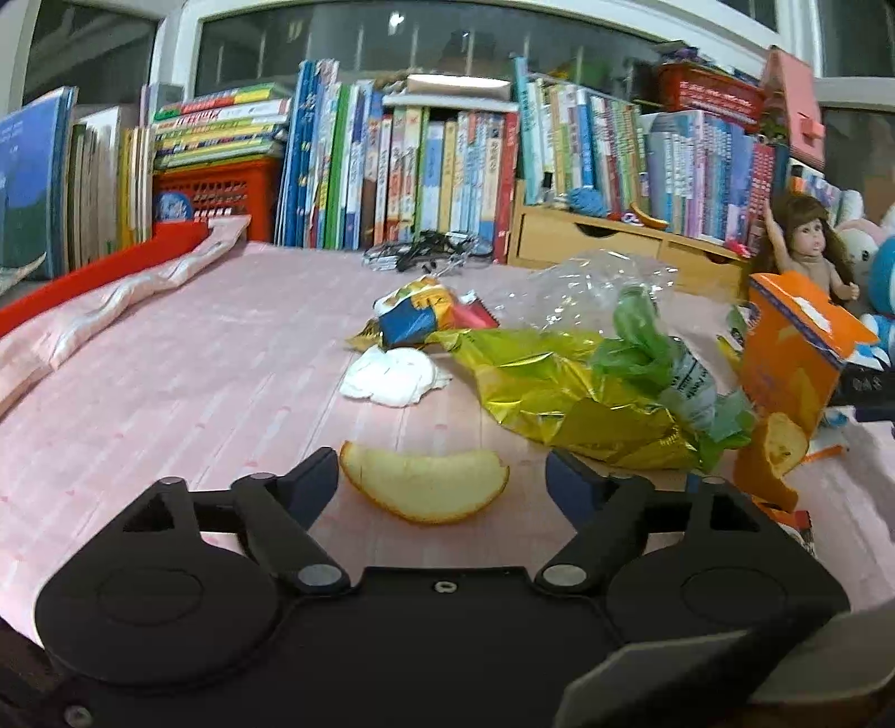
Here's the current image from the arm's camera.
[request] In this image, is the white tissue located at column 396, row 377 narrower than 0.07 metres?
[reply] Yes.
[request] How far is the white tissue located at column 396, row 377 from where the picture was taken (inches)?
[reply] 9.1
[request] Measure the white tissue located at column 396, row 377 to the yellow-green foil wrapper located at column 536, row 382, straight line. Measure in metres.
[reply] 0.076
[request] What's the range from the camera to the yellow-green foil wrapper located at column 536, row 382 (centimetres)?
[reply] 21.4
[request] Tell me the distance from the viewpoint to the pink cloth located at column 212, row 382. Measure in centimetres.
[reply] 23.6
